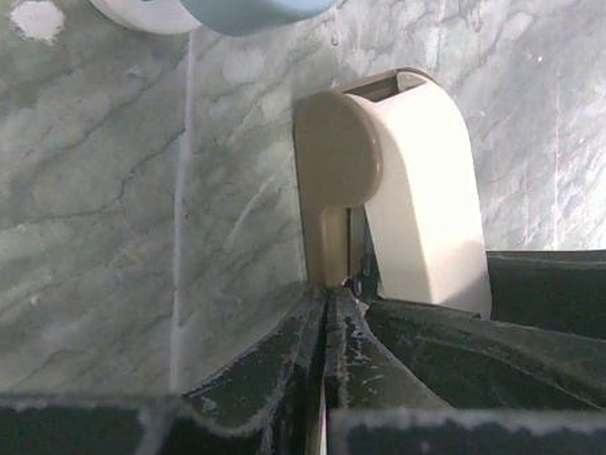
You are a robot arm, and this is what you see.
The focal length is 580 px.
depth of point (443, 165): 12.2 cm
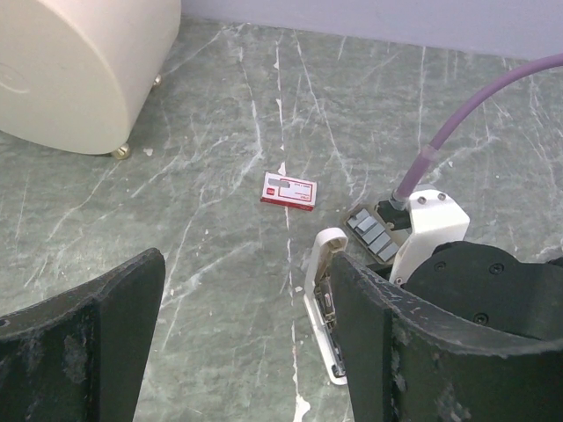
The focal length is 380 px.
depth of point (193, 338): 40.0 cm
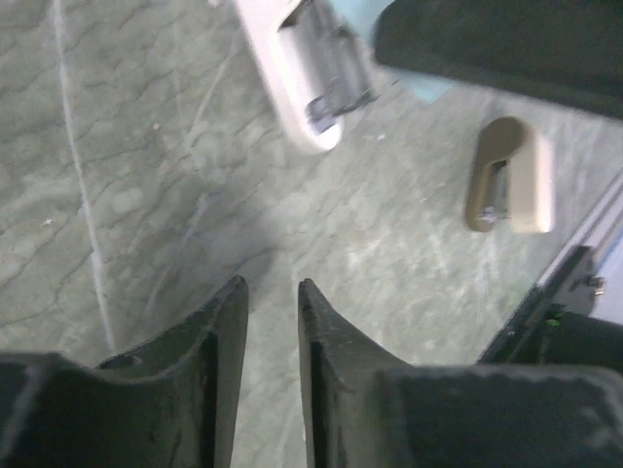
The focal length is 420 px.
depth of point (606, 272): 42.9 cm
